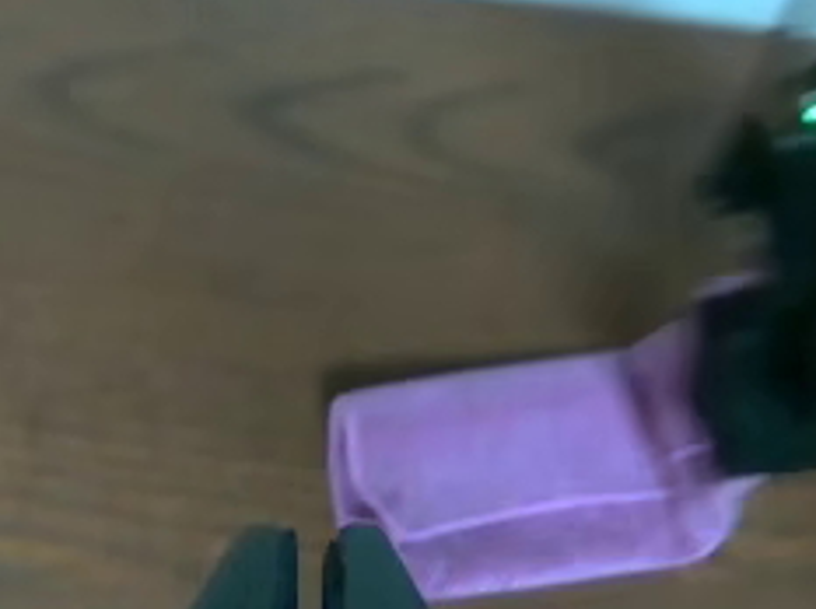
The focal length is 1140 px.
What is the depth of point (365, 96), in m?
0.65
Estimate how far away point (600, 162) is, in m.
0.67
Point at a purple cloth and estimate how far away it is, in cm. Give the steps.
Position in the image: (530, 477)
Endpoints: (517, 365), (563, 584)
Span in the image = √((563 - 517)² + (584 - 365)²) = 224 px
Real span ≈ 10.7 cm
Distance from the camera = focal length · real span / span in the image = 1140 · 10.7 / 224 = 54.5 cm
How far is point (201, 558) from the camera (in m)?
0.50
